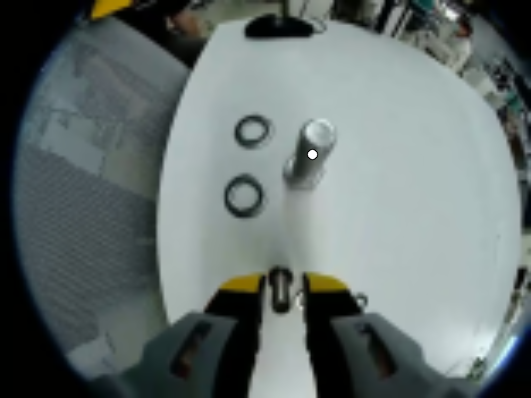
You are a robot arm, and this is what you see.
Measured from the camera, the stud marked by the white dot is 0.088 m away.
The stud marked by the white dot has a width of 0.018 m.
